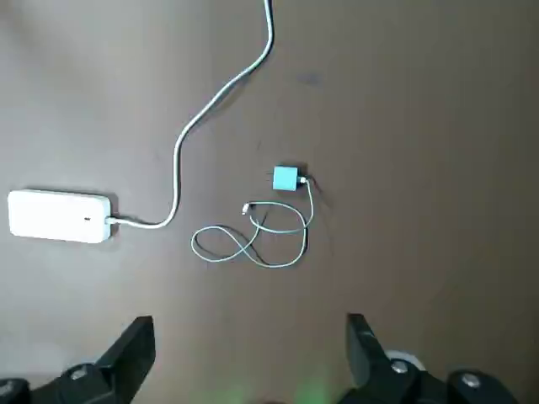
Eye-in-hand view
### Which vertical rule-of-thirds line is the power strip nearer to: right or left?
left

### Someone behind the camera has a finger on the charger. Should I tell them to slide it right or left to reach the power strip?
left

